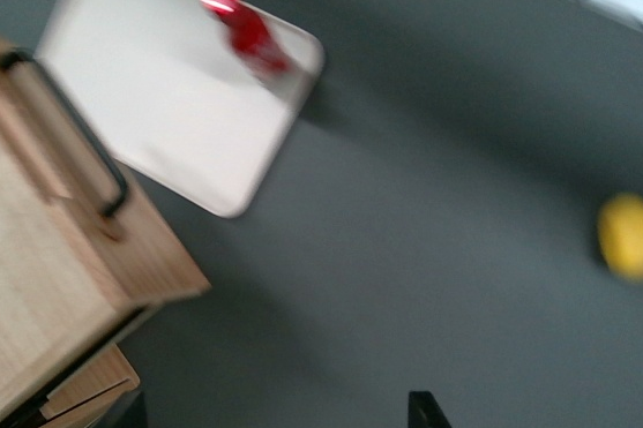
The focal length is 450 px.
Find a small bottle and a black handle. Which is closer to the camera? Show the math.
Small bottle: pixel (253, 44), depth: about 46.6 cm
Black handle: pixel (16, 55), depth: about 35.7 cm
Compare the depths: 35.7 < 46.6
Closer: black handle
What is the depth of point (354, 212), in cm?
58.2
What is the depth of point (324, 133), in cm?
58.4
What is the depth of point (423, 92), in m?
0.559
